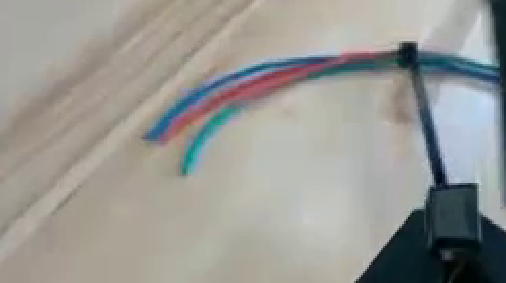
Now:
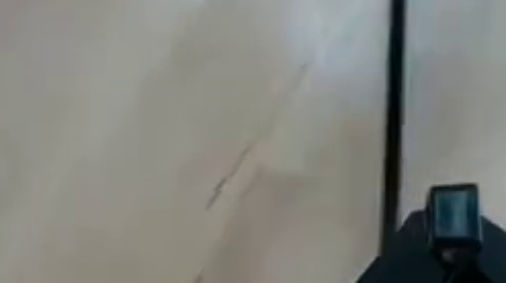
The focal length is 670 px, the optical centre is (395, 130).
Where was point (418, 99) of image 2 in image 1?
out of view
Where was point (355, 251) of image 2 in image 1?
out of view
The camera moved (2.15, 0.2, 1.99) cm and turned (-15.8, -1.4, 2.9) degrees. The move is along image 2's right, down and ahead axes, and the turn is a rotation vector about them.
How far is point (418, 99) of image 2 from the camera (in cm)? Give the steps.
Match in image 1: out of view, so can't triangulate
Depth by eye ≈ 19.5 cm
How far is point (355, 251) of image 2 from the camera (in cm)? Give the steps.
Match in image 1: out of view, so can't triangulate
Depth by eye ≈ 16.7 cm
